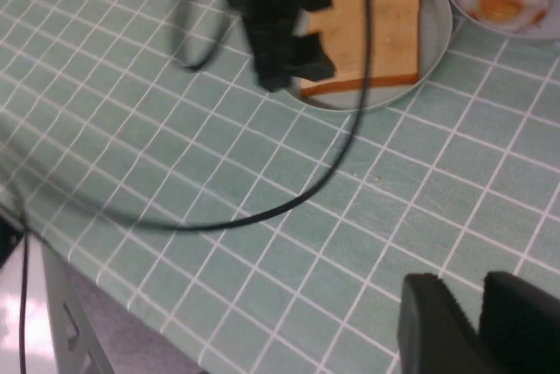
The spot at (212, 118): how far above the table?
0.0cm
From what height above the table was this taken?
42.0cm
